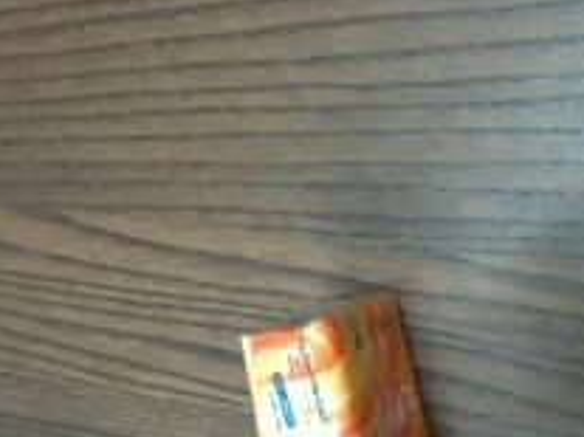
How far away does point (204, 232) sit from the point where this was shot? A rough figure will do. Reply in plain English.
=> Along the camera's viewing axis, point (204, 232) is 30 cm out.
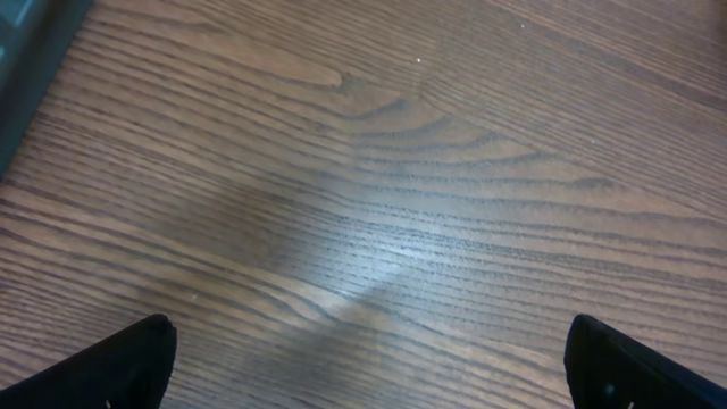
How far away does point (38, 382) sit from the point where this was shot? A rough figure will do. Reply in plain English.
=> Along the camera's viewing axis, point (38, 382) is 6 cm out.
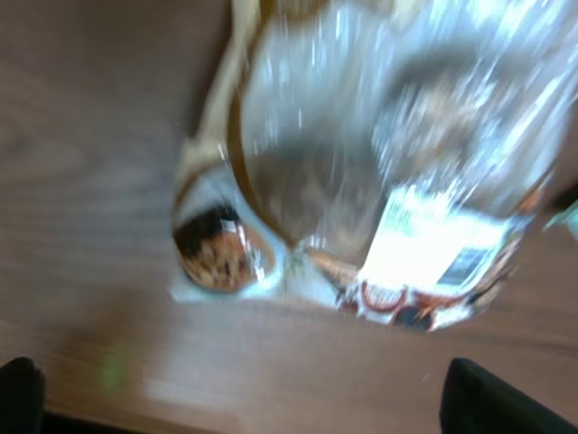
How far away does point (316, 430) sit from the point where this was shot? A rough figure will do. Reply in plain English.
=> Along the camera's viewing axis, point (316, 430) is 30 cm out.
